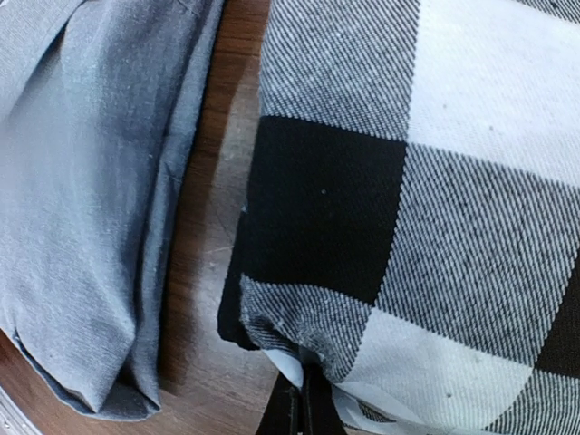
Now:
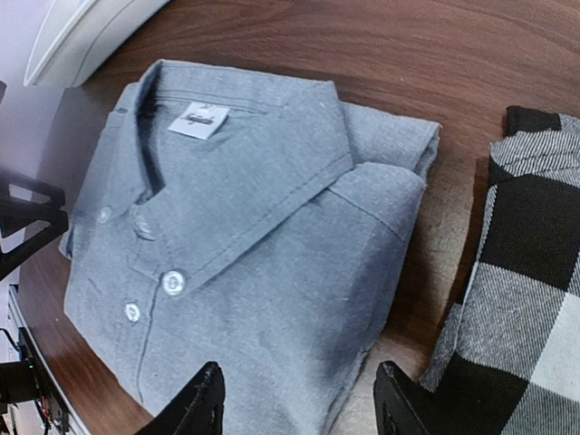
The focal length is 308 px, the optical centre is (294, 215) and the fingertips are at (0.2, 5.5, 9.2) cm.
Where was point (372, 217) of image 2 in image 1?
out of view
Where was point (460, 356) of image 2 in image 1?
[263, 113]
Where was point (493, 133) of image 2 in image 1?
out of view
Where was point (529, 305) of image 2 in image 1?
[366, 20]
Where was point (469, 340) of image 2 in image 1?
[271, 84]
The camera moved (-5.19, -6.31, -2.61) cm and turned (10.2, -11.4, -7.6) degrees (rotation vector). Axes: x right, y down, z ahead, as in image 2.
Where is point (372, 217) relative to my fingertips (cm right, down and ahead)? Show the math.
In image 1: out of view, so can't triangulate
Estimated depth ≈ 10.7 cm
Right of the camera = (x - centre x) * depth / focal length = (372 - 294) * 10.7 / 308 = 2.7 cm
Down from the camera = (y - centre y) * depth / focal length = (217 - 215) * 10.7 / 308 = 0.1 cm
From the fingertips = (right, down, depth) - fingertips = (2.7, 0.1, 10.7) - (0.2, 5.5, 9.2) = (2.5, -5.4, 1.5) cm
Is that point where the fingertips would close? no
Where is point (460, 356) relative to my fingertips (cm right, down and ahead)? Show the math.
In image 1: (263, 113)
Lens distortion: too large to triangulate
Estimated depth ≈ 9.2 cm
Right of the camera ≈ 6.0 cm
Down from the camera ≈ 5.1 cm
From the fingertips = (right, down, depth) - fingertips = (6.0, 5.1, 9.2) - (0.2, 5.5, 9.2) = (5.8, -0.4, 0.0) cm
Is that point where the fingertips would close? no
